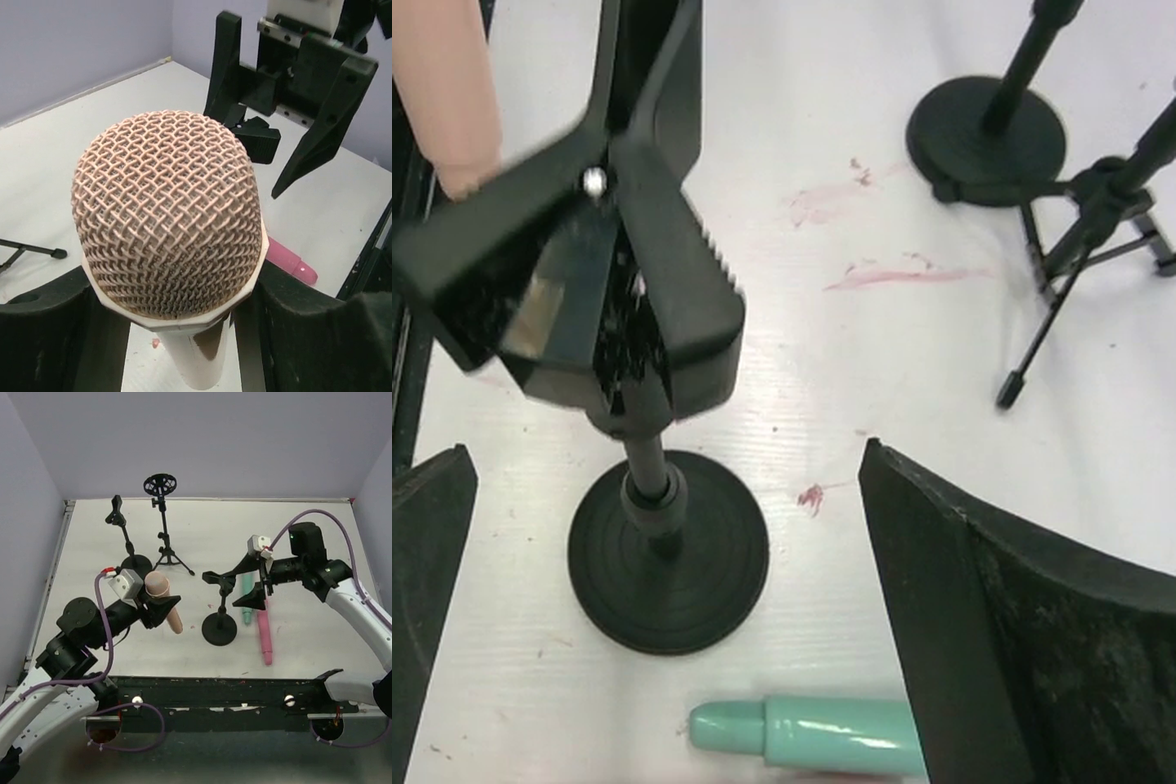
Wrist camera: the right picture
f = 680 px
Query: Looking at the image, how far left or right of the fingertips is the empty clip near (605, 284)? A rough figure will do. Tell me briefly.
Result: Best guess: 6 millimeters to the left.
